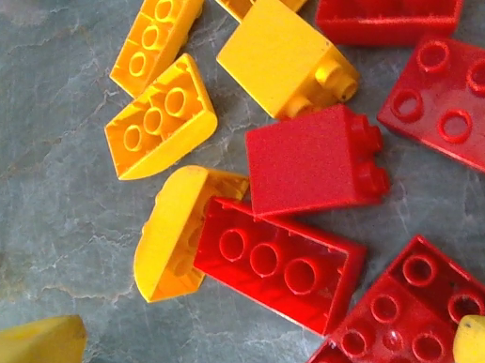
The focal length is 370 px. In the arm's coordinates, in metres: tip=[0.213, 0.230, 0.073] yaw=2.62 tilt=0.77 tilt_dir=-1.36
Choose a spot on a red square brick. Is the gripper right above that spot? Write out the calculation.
Red square brick: at (402, 335)
Spot straight below the gripper: (332, 306)
Gap right in the image ≈ 0.023 m
Gap up in the image ≈ -0.008 m
Image right, in the arm's axes = (cos(yaw), sin(yaw)) = (cos(2.62), sin(2.62)) = (-0.867, 0.498)
Image up, in the arm's axes = (-sin(yaw), cos(yaw)) = (-0.498, -0.867)
Move = gap right × image right + gap up × image up = 0.023 × (-0.867, 0.498) + (-0.008) × (-0.498, -0.867) = (-0.016, 0.018) m
New position = tip + move = (0.213, 0.230) + (-0.016, 0.018) = (0.197, 0.248) m
Distance to move = √((-0.016)² + 0.018²) = 0.024 m
Lined up (within 0.02 m)? 0.024 ≥ 0.02, so no
